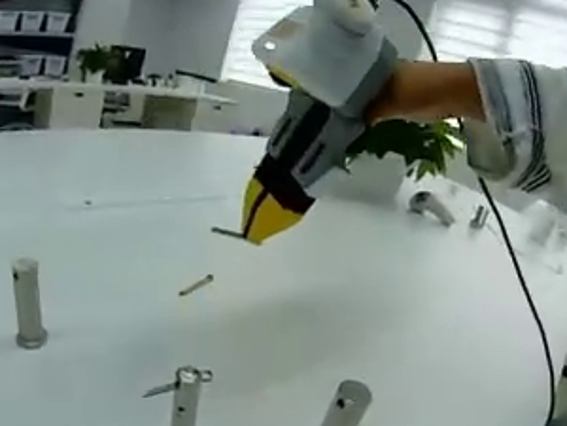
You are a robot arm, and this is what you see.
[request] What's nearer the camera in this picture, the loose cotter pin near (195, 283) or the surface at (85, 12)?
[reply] loose cotter pin near (195, 283)
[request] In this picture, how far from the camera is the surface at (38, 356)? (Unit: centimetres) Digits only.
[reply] 23.6
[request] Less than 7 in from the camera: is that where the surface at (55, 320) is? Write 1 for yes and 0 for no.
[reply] 0
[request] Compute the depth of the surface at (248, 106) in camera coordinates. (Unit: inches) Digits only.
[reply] 155.1
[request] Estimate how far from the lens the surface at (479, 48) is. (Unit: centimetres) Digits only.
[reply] 229.3
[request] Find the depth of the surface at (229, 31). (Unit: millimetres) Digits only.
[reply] 4211
